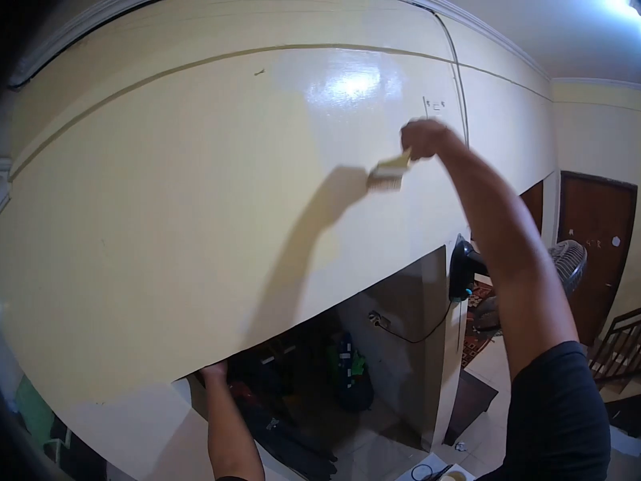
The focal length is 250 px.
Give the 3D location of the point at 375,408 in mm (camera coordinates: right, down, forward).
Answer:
(511, 1724, 2048)

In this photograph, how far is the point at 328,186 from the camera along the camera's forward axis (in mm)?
521

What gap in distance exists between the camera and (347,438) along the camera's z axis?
202.0 cm

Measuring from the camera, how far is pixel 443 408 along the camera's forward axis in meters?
1.143

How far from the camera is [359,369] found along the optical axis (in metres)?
2.061

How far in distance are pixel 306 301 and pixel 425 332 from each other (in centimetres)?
78.2

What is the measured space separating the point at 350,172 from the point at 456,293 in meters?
0.626

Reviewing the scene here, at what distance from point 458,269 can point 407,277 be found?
0.247m

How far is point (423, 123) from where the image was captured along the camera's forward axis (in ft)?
1.229

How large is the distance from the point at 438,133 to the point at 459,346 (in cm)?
105.0

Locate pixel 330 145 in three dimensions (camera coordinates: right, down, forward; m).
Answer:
(0.019, -0.208, 0.511)

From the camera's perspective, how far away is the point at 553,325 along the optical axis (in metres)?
0.135

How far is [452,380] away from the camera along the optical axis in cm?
108.0

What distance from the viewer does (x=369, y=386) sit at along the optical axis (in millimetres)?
2065

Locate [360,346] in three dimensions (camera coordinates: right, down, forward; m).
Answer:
(0.344, 0.972, 2.080)

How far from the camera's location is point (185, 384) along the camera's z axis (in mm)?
506
